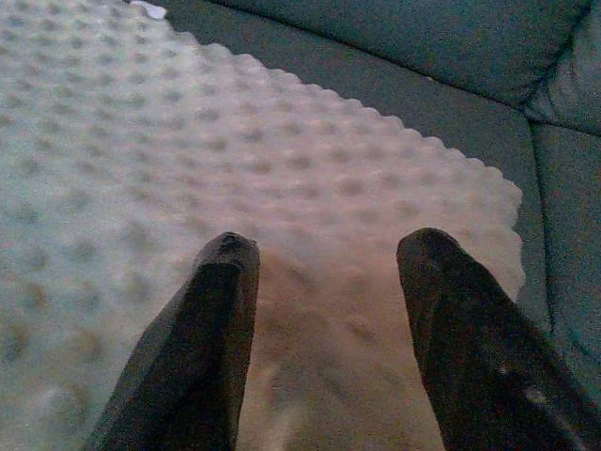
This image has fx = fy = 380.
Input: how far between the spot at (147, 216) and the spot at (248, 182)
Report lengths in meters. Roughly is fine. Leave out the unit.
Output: 0.05
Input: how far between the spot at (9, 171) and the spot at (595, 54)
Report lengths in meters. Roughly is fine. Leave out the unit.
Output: 0.48
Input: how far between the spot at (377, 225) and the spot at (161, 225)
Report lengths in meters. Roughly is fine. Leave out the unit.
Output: 0.08
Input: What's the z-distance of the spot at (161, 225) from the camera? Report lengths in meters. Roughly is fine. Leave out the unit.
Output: 0.12
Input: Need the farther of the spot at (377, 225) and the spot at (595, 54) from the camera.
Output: spot at (595, 54)
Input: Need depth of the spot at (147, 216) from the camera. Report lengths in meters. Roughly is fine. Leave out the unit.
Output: 0.12
